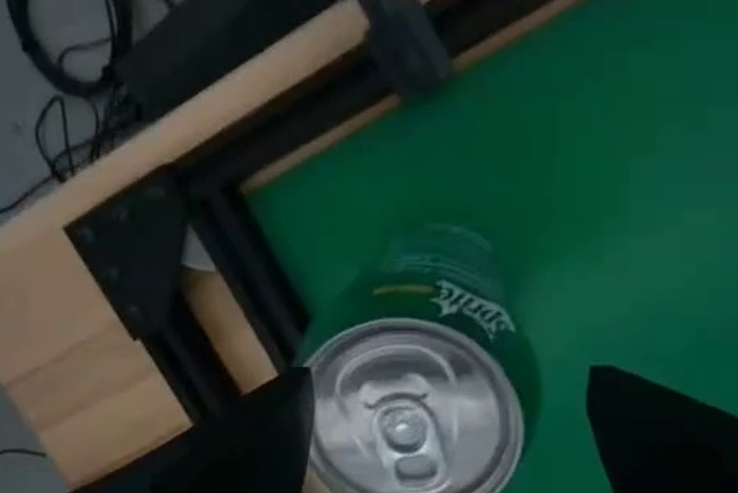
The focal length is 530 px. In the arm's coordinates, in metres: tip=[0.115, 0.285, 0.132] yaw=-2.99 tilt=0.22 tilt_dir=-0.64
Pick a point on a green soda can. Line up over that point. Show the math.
Green soda can: at (418, 352)
Spot straight below the gripper: (448, 383)
Error right in the image ≈ -0.006 m
Error up in the image ≈ 0.006 m
Image right, in the arm's axes = (cos(yaw), sin(yaw)) = (cos(-2.99), sin(-2.99)) = (-0.989, -0.151)
Image up, in the arm's axes = (-sin(yaw), cos(yaw)) = (0.151, -0.989)
Move = error right × image right + error up × image up = -0.006 × (-0.989, -0.151) + 0.006 × (0.151, -0.989) = (0.007, -0.005) m
Goal = tip + move = (0.115, 0.285) + (0.007, -0.005) = (0.122, 0.280) m
Distance to move = √(0.007² + (-0.005)²) = 0.009 m
Lined up already (within 0.02 m)? 0.009 < 0.02, so yes
